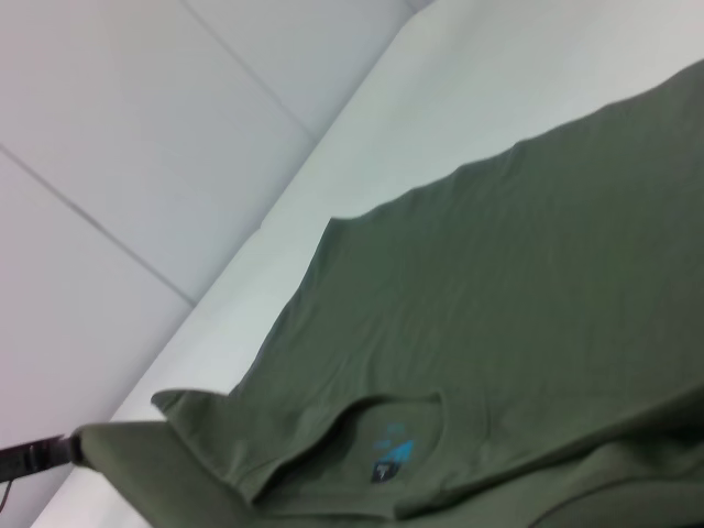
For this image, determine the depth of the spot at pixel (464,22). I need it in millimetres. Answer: 1016
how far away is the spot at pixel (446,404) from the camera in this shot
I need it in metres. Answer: 0.407
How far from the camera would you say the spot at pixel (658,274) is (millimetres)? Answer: 357
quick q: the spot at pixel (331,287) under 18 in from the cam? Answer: no
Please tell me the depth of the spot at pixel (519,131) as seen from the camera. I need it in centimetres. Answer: 61.3
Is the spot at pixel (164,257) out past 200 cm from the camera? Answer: no
